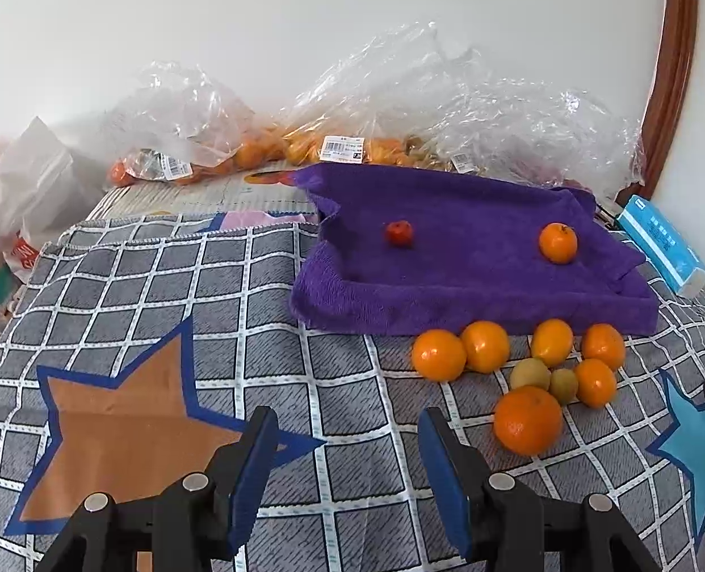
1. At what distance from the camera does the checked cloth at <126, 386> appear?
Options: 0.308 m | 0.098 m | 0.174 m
0.174 m
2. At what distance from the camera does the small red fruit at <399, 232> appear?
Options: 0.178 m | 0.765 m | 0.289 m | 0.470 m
0.289 m
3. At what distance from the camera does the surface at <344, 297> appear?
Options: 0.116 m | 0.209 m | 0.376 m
0.209 m
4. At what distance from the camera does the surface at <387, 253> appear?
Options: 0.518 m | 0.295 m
0.295 m
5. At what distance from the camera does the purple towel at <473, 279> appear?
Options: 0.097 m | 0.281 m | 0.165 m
0.281 m
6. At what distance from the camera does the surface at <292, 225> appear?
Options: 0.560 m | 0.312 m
0.312 m
